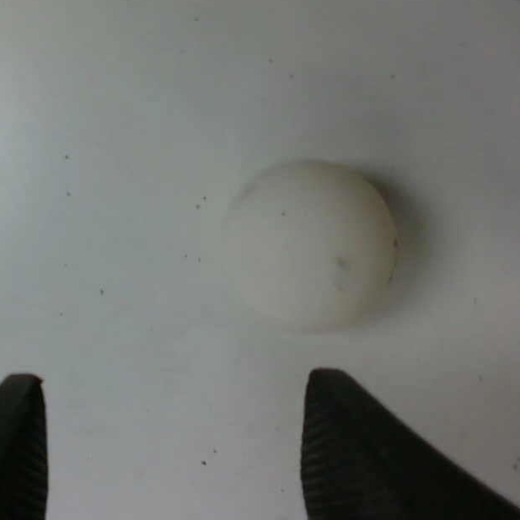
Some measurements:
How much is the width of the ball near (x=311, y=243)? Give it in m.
About 0.043 meters.
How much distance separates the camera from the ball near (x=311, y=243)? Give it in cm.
About 19.2 centimeters.
